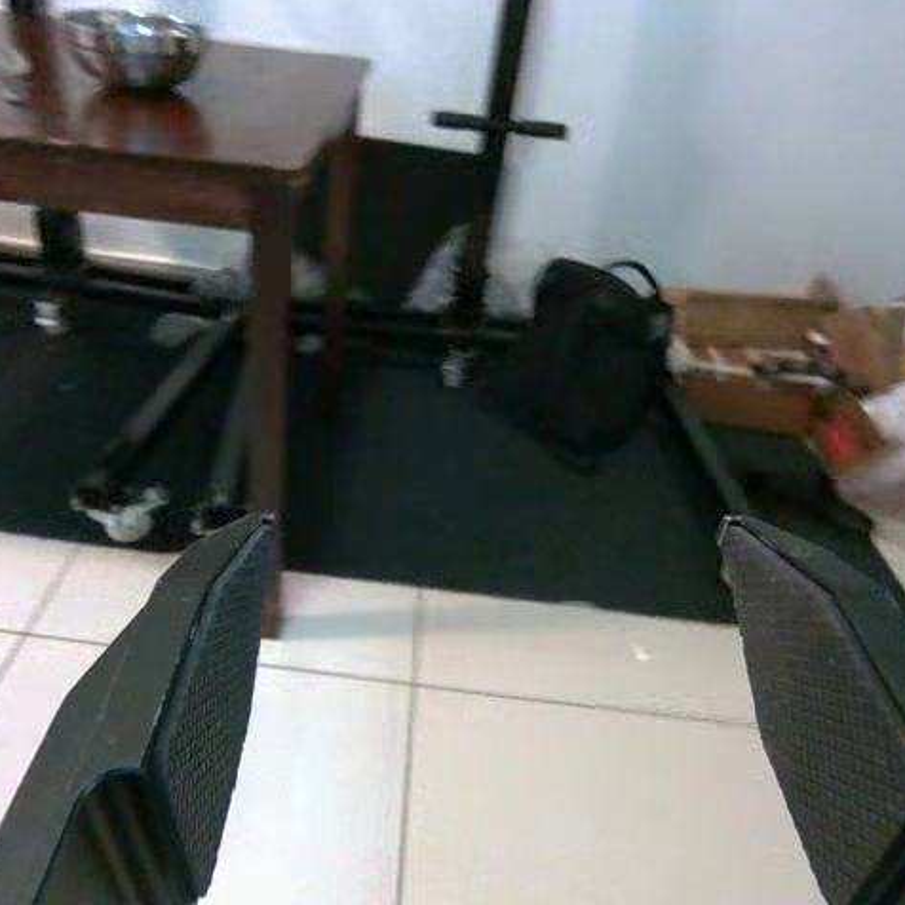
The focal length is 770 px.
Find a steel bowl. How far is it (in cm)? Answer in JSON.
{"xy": [132, 50], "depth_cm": 80.8}
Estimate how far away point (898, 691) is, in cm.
7.4
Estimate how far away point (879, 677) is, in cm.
7.6
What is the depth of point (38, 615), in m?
1.029
